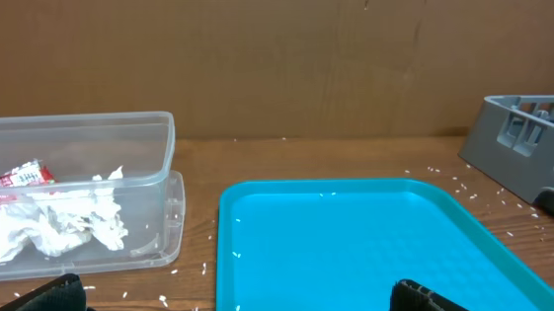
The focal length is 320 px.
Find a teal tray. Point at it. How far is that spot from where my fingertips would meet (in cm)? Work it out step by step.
Where the fingertips would meet: pixel (236, 292), depth ~ 9.5 cm
Teal tray: pixel (324, 240), depth ~ 36.6 cm
Forward = object depth - fingertip depth = 36.6 - 9.5 = 27.1 cm
Right of the fingertips ~ 9.8 cm
Down from the fingertips ~ 3.6 cm
Straight-line distance = sqrt(forward**2 + right**2 + down**2) = sqrt(27.1**2 + 9.8**2 + 3.6**2) = 29.0 cm
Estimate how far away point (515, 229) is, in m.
0.388
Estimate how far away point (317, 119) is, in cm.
61.3
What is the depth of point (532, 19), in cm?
54.4
